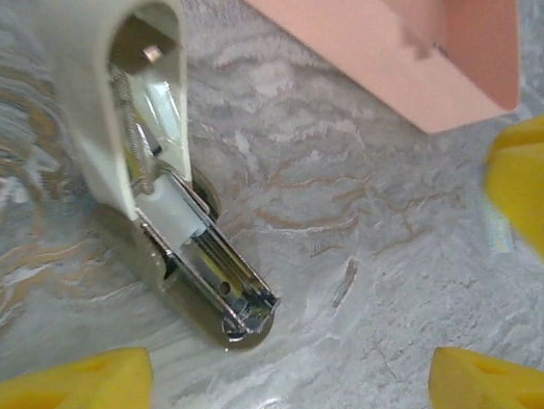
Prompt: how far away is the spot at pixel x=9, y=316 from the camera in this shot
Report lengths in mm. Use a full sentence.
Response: The z-distance from the camera to the spot at pixel x=9, y=316 is 106 millimeters.

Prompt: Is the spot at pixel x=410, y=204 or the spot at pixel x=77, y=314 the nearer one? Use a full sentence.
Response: From the camera's viewpoint, the closer of the spot at pixel x=410, y=204 and the spot at pixel x=77, y=314 is the spot at pixel x=77, y=314.

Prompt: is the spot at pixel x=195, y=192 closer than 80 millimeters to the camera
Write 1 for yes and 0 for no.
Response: 0

